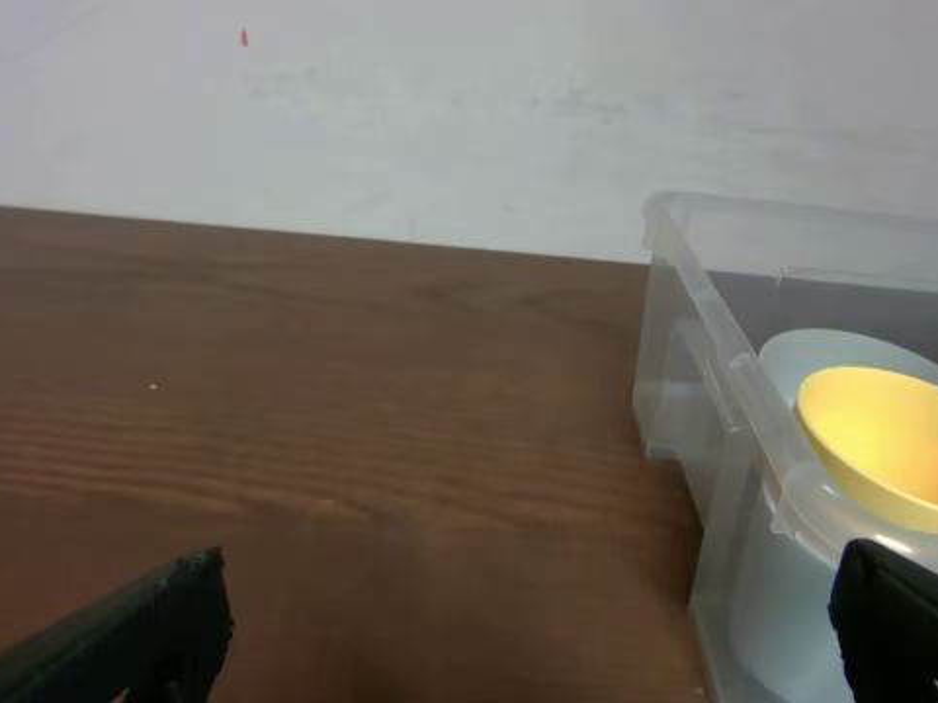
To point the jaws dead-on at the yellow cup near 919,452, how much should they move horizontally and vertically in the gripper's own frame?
right by 14.7 cm / down by 6.2 cm
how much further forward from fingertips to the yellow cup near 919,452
about 12.1 cm
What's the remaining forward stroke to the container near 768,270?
about 29.0 cm
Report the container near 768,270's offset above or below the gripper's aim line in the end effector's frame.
down by 5.0 cm
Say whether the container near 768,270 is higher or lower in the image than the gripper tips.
higher
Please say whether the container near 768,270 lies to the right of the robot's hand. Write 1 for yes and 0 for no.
1
